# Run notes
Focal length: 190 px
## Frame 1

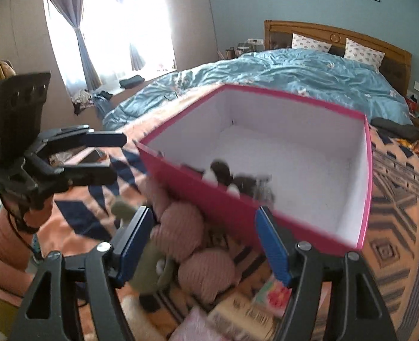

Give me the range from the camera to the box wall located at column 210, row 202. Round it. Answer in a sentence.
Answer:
It's 20 centimetres away.
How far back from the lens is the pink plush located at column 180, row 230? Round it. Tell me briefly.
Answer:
Estimated at 19 centimetres.
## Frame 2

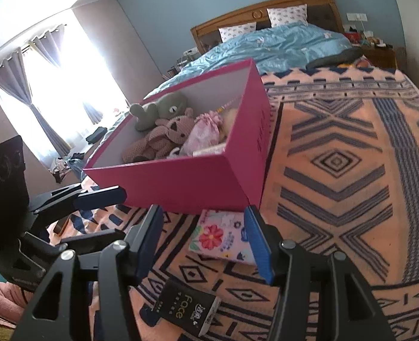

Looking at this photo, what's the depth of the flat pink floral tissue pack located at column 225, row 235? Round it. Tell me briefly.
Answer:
Somewhere near 18 centimetres.
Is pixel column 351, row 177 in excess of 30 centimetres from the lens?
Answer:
no
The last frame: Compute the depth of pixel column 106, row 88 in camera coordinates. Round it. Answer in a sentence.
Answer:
I'd say 209 centimetres.
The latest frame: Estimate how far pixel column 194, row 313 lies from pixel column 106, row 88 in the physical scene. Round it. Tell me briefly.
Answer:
roughly 273 centimetres
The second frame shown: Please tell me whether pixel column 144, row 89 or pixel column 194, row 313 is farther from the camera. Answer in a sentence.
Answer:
Pixel column 144, row 89 is farther.
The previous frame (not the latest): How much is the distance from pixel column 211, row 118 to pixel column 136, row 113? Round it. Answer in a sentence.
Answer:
They're about 70 centimetres apart.
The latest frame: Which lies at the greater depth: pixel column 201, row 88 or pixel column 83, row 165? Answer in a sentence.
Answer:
Pixel column 83, row 165 is the farther one.
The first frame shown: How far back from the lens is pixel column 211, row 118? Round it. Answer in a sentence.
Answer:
Its depth is about 36 centimetres.
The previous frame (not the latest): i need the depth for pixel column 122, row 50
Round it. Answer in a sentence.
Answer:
It's about 178 centimetres away.
